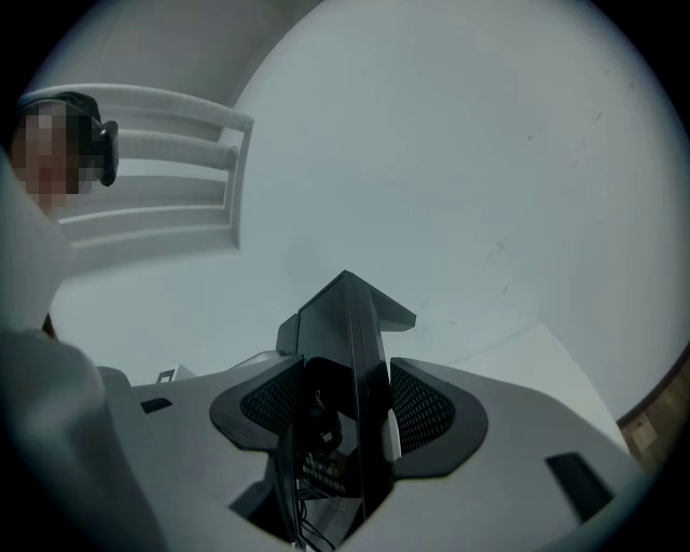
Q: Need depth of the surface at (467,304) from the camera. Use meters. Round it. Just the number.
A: 0.29
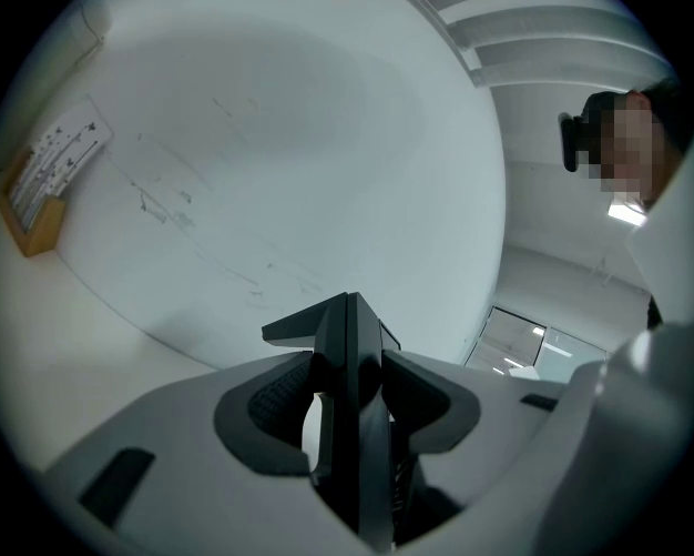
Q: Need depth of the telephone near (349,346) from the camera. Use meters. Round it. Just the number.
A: 0.10
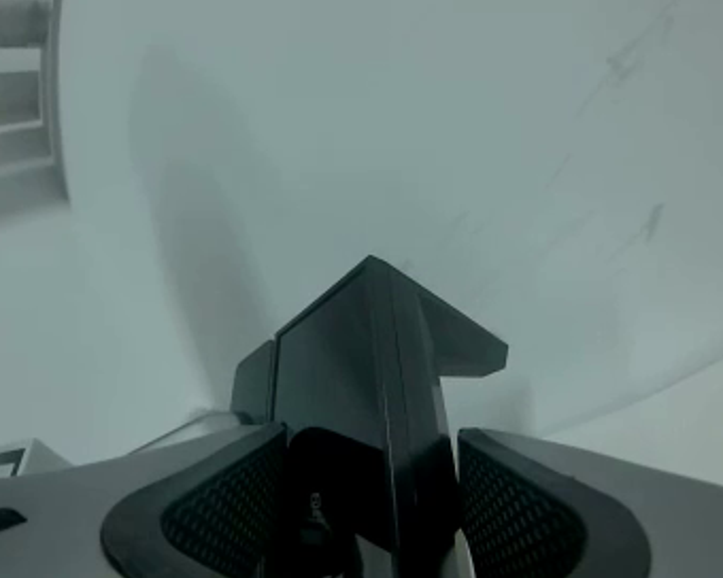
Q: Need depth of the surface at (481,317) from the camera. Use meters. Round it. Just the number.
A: 0.23
